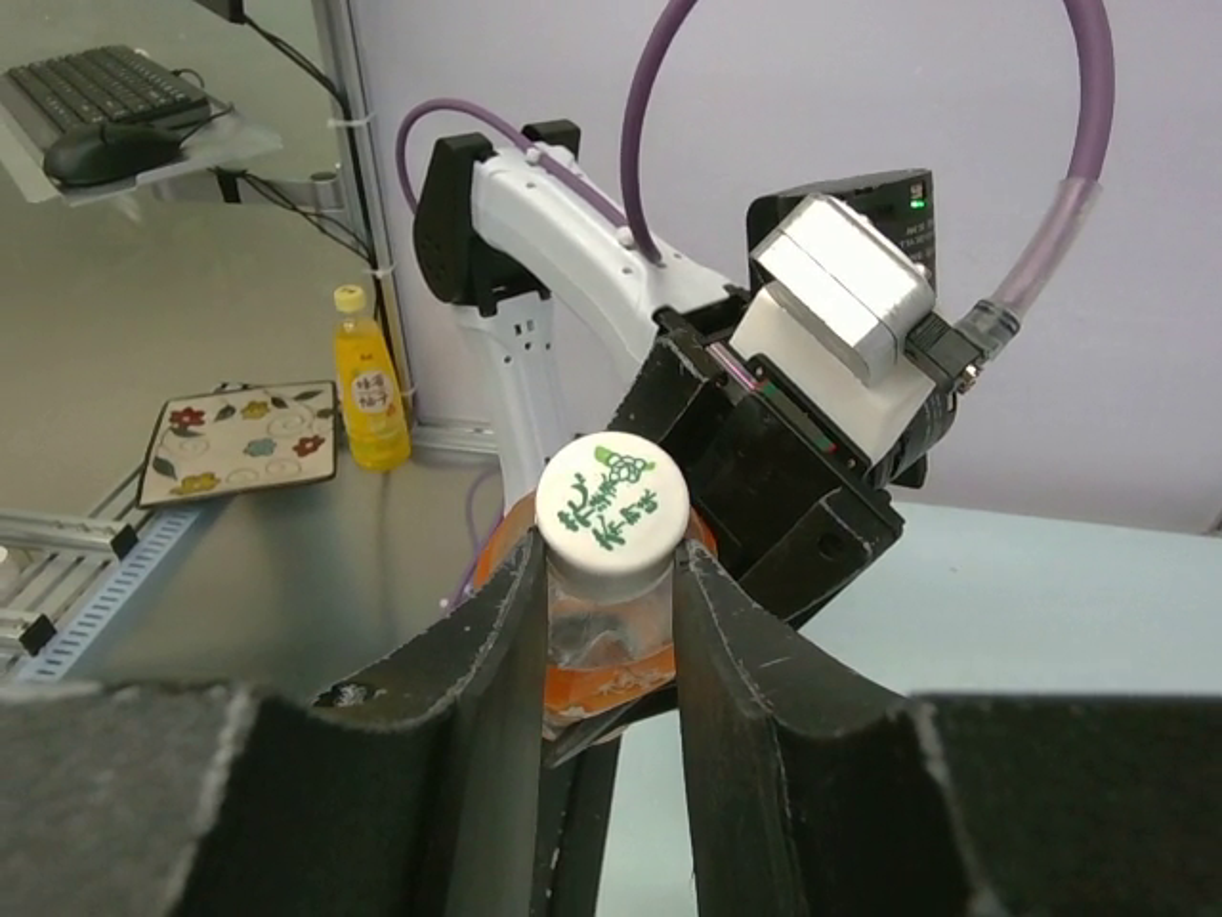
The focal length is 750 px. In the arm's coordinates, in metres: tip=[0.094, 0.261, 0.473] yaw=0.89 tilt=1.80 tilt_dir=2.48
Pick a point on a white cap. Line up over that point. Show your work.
White cap: at (613, 507)
Going straight down, the gripper lands at: (613, 547)
Offset right in the picture ≈ 0.000 m
Offset up in the picture ≈ 0.001 m
Picture right, in the arm's axes = (cos(yaw), sin(yaw)) = (cos(0.89), sin(0.89)) = (0.629, 0.777)
Picture up, in the arm's axes = (-sin(yaw), cos(yaw)) = (-0.777, 0.629)
Move = offset right · picture right + offset up · picture up = 0.000 · (0.629, 0.777) + 0.001 · (-0.777, 0.629) = (-0.001, 0.001) m
New position = tip + move = (0.094, 0.261) + (-0.001, 0.001) = (0.093, 0.262) m
Distance to move = √((-0.001)² + 0.001²) = 0.001 m
Lined up before moving (within 0.02 m)? 0.001 < 0.02, so yes
